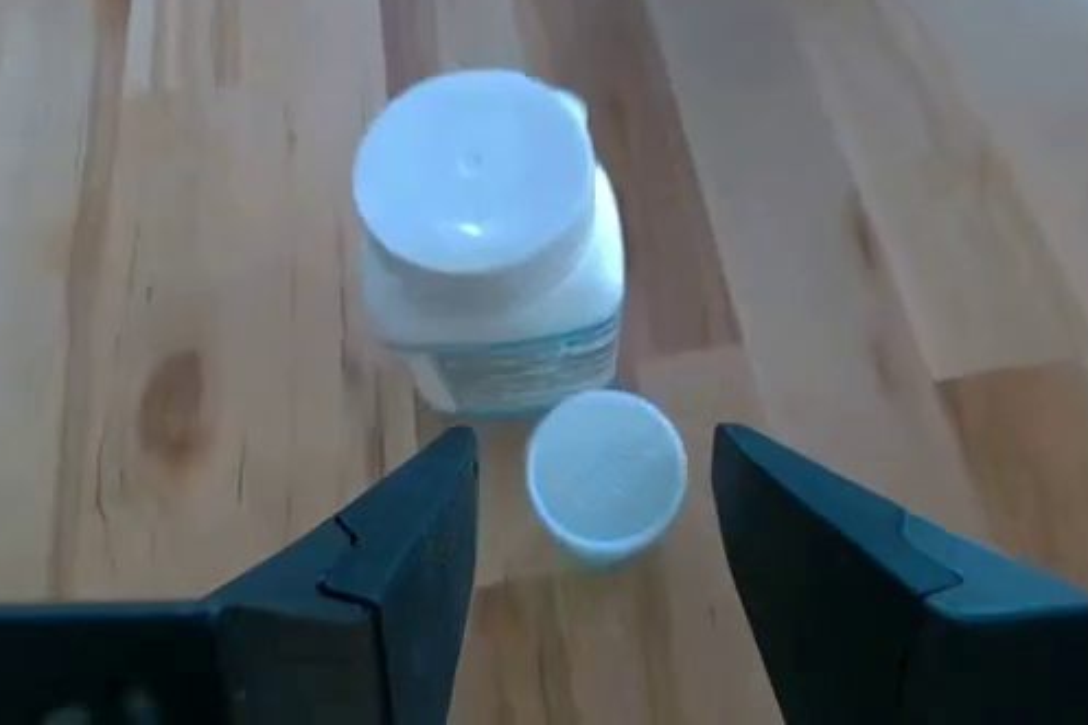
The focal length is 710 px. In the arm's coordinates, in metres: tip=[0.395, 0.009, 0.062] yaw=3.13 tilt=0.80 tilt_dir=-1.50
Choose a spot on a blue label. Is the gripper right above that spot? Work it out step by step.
Blue label: at (522, 371)
Going straight down, the gripper lands at: (605, 469)
Error right in the image: about -0.016 m
Error up in the image: about 0.025 m
Image right, in the arm's axes = (cos(yaw), sin(yaw)) = (cos(3.13), sin(3.13)) = (-1.000, 0.012)
Image up, in the arm's axes = (-sin(yaw), cos(yaw)) = (-0.012, -1.000)
Move = error right * image right + error up * image up = -0.016 * (-1.000, 0.012) + 0.025 * (-0.012, -1.000) = (0.016, -0.025) m
New position = tip + move = (0.395, 0.009) + (0.016, -0.025) = (0.411, -0.016) m
Length of the move = sqrt(0.016^2 + (-0.025)^2) = 0.030 m
Lined up (within 0.02 m)? 0.030 >= 0.02, so no
